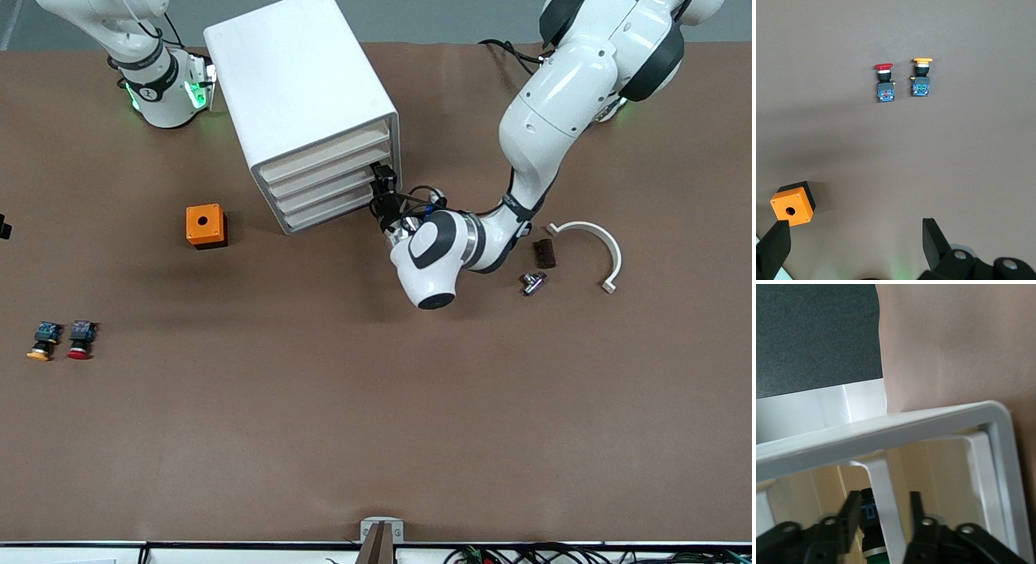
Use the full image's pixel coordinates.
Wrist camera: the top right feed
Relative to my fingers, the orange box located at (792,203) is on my left.
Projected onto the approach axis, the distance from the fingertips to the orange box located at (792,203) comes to 0.335 m.
